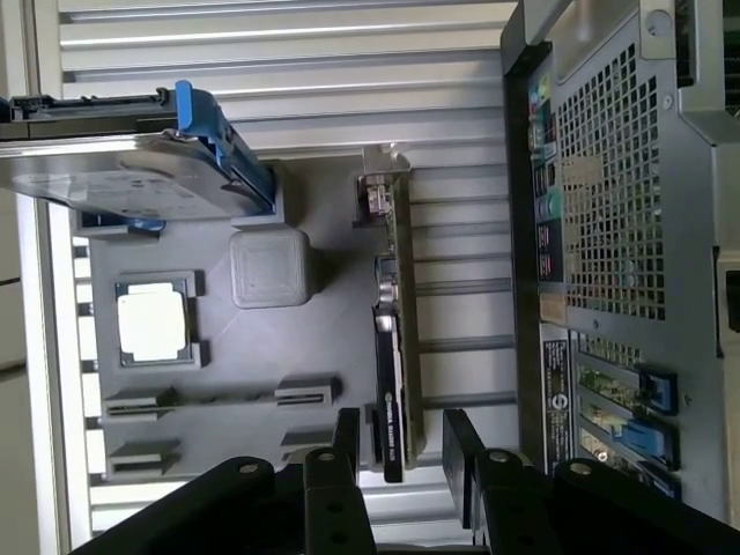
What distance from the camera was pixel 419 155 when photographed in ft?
1.020

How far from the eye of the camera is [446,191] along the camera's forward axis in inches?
12.26

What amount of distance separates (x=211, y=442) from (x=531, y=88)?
31.0 centimetres

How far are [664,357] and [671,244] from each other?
0.043m

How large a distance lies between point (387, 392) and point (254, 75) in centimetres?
22.9

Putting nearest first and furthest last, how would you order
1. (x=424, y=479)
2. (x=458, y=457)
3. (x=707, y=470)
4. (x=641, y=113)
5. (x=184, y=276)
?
(x=458, y=457), (x=707, y=470), (x=641, y=113), (x=184, y=276), (x=424, y=479)

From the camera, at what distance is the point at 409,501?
0.317 meters

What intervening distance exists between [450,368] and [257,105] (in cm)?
22.3

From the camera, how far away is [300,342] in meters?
0.307

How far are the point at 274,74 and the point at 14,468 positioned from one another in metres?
1.313

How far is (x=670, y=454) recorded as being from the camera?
6.59 inches

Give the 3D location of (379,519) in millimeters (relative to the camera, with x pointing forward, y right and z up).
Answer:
(317, 6, -166)

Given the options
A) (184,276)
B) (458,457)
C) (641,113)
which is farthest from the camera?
(184,276)

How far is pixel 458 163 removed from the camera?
31.1cm

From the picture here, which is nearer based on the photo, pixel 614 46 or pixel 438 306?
pixel 614 46

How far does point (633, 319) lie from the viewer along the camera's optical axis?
0.621ft

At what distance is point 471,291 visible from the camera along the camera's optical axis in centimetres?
31.3

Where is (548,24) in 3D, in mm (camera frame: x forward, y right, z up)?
(236, 93, 134)

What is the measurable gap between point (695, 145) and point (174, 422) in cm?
31.9

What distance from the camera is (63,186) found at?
0.655ft

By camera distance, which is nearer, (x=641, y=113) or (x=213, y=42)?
(x=641, y=113)

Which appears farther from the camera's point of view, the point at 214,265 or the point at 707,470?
the point at 214,265

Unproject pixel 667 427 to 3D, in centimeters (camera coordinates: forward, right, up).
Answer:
(16.9, 11.1, -5.4)
